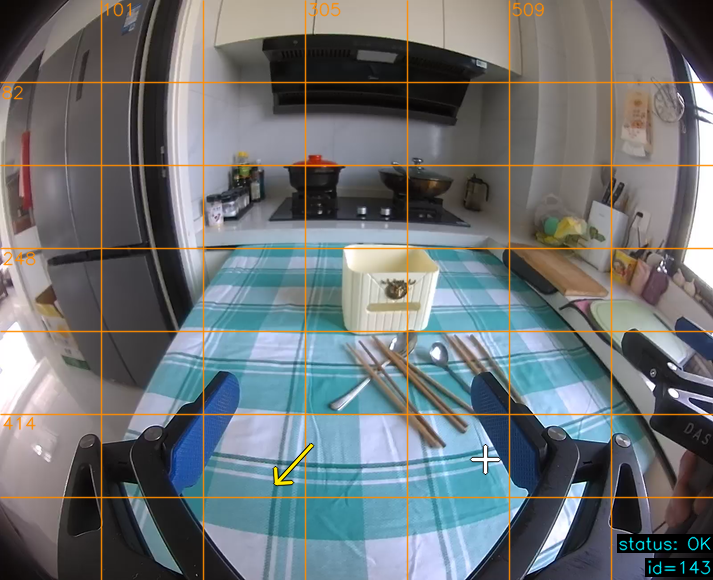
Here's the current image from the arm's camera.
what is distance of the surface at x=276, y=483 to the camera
25.2 centimeters

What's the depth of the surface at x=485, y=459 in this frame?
27.9 centimeters

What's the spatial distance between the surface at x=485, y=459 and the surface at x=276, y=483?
25.9 centimeters

